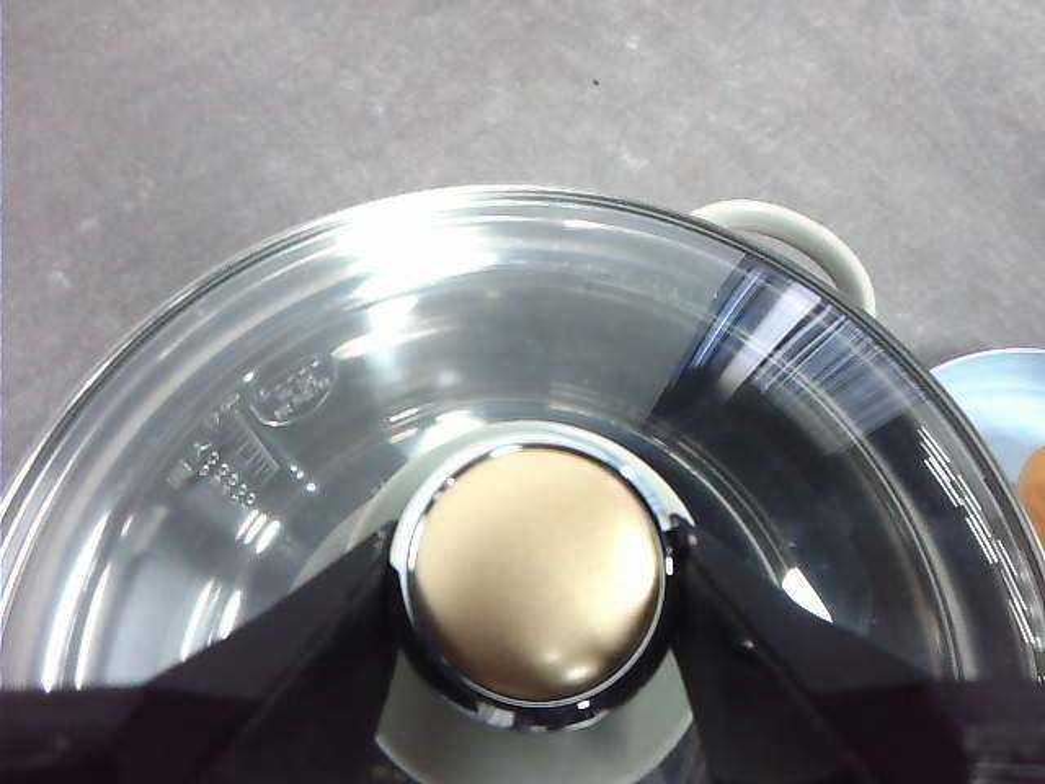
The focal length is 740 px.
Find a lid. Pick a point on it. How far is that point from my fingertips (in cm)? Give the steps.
Where the fingertips would meet: pixel (533, 542), depth ≈ 13.3 cm
Lid: pixel (278, 415), depth ≈ 20.8 cm
Ahead = object depth − fingertip depth = 20.8 − 13.3 = 7.5 cm
Right of the fingertips ≈ -7.1 cm
Down from the fingertips ≈ -2.0 cm
Straight-line distance = √(ahead² + right² + down²) = √(7.5² + (-7.1)² + (-2.0)²) = 10.5 cm
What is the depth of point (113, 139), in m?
0.399
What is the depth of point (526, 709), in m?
0.102
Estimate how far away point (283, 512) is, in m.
0.212
